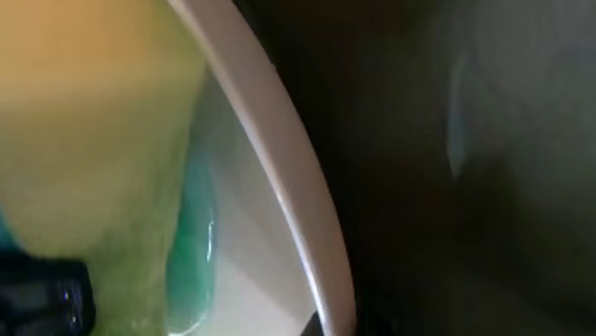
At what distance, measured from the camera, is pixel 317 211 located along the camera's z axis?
84 mm

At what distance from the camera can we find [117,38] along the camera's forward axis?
0.305 ft

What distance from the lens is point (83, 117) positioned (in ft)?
0.313

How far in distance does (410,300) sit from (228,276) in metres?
0.039

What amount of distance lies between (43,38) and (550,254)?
0.275ft

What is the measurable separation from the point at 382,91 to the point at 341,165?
1.5 centimetres

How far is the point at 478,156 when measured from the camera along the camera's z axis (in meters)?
0.073

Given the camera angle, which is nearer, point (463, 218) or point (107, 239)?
point (463, 218)

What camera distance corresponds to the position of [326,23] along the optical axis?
0.079 metres

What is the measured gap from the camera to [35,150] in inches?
3.78

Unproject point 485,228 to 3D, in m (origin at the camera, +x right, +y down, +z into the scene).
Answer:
(0.026, 0.009, 0.077)

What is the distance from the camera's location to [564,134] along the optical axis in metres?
0.065

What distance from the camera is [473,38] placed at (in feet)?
0.220

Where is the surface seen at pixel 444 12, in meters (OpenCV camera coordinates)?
(0.019, -0.020, 0.068)

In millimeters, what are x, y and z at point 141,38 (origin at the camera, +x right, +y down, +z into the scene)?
(-26, -22, 93)

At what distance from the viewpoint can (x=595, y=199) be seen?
0.066 meters

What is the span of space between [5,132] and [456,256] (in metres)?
0.075

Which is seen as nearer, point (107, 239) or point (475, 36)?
point (475, 36)

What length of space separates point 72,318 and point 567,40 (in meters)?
0.087

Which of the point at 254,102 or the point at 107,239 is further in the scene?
the point at 107,239

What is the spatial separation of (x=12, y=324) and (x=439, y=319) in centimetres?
6.7
